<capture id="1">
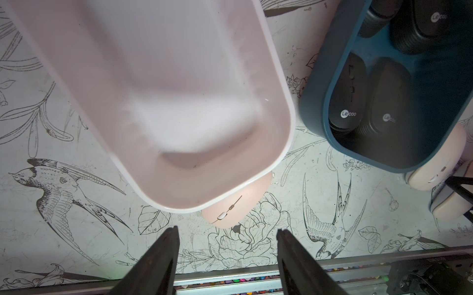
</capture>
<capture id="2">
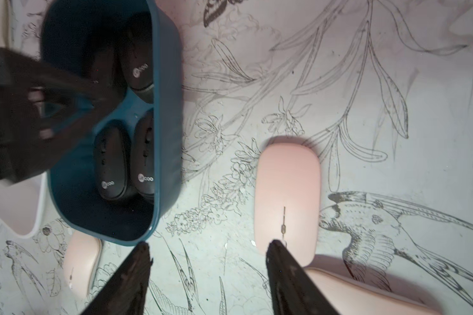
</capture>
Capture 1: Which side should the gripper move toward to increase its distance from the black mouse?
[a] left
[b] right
[a]
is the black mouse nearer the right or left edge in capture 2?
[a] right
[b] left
[b]
